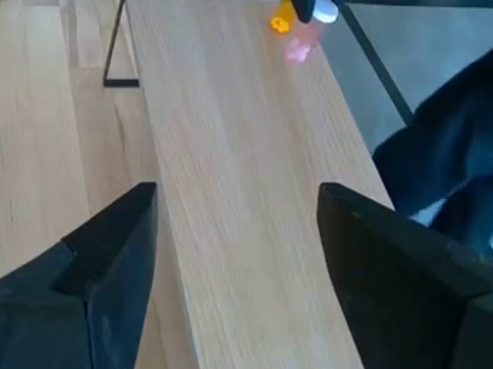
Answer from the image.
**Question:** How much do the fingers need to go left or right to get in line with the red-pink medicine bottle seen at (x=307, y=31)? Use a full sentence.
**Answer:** The sideways correction needed to align the end effector with the red-pink medicine bottle seen at (x=307, y=31) is 3.8 in right.

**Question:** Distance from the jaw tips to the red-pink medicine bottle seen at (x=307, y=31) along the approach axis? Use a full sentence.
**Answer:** Depth-wise, along the approach, the red-pink medicine bottle seen at (x=307, y=31) lies in front of the fingers by 12.9 in.

